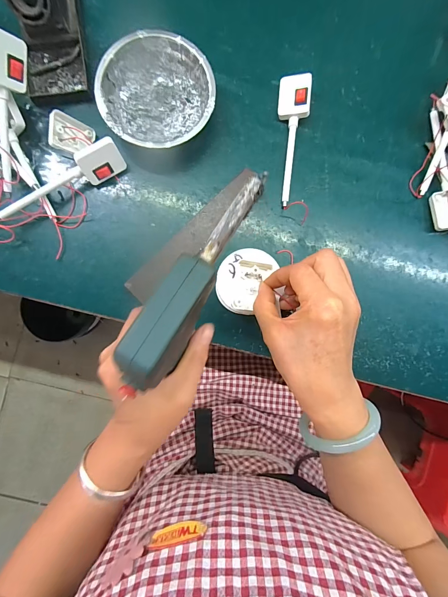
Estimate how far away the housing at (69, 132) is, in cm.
33.3
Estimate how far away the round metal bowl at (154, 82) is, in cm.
34.1
